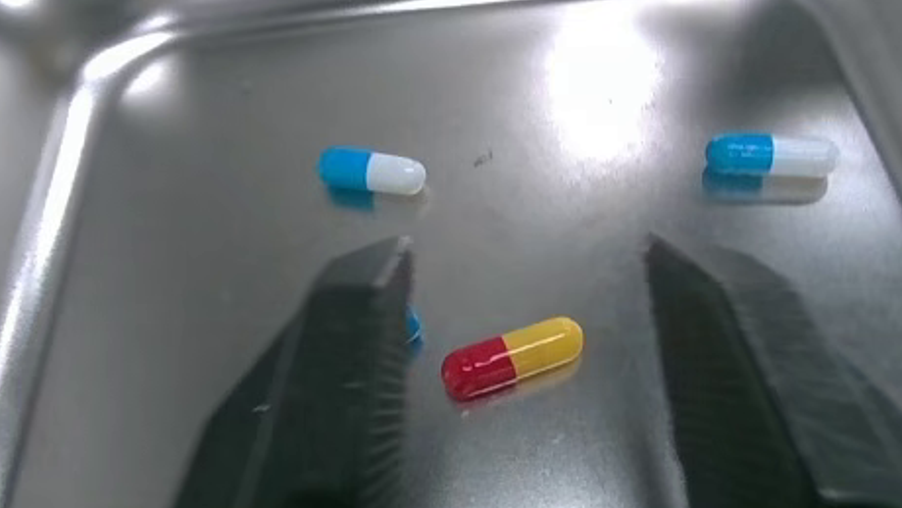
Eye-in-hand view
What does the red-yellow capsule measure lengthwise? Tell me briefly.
I'd say 0.9 inches.
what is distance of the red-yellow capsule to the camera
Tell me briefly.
Roughly 4.9 inches from the viewpoint.
